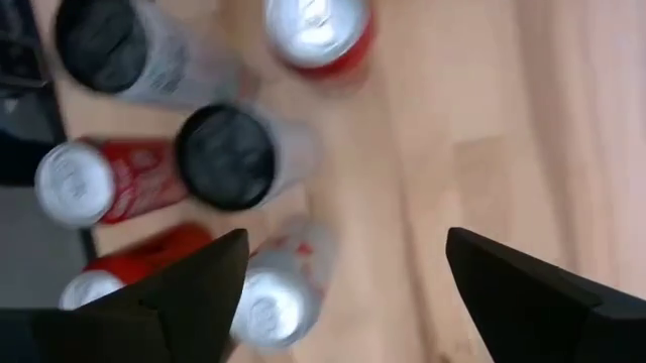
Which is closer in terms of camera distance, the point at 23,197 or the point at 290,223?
the point at 290,223

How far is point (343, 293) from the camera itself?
321mm

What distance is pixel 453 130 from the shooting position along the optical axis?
0.946 feet

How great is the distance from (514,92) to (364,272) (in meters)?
0.209

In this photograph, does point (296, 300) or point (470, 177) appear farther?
point (470, 177)

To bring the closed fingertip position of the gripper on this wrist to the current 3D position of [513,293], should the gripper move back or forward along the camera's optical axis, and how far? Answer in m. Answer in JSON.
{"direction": "back", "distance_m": 0.034}

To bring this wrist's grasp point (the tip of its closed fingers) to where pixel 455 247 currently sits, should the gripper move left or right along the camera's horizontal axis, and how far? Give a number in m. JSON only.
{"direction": "right", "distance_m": 0.032}

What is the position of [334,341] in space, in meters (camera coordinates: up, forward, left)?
(-0.159, 0.328, -0.016)

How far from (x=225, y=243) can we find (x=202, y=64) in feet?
0.497

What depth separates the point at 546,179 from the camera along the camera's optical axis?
0.283m

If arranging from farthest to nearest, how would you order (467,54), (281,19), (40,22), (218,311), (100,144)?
(40,22)
(467,54)
(100,144)
(281,19)
(218,311)

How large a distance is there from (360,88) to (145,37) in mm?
183

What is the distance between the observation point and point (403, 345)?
1.046 feet

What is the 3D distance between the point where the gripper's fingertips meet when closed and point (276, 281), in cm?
9.6

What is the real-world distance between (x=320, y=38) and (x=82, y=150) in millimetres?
165

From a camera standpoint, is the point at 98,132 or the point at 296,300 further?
the point at 98,132

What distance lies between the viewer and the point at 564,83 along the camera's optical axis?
27.1cm

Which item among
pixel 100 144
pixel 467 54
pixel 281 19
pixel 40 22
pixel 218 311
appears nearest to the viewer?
pixel 218 311

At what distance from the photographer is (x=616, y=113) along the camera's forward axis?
26.8cm

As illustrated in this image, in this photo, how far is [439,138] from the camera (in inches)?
11.45

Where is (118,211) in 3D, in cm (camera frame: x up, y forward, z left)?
(-1.8, 21.7, 13.4)

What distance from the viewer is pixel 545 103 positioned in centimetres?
27.5

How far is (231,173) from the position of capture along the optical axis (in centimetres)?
16.2

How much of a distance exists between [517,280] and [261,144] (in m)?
0.121

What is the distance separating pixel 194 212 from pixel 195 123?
192 millimetres

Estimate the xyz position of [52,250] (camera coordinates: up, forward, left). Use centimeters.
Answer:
(-7.6, 36.8, 30.3)

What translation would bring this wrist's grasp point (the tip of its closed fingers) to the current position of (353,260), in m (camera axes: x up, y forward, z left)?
(-0.056, 0.206, -0.023)
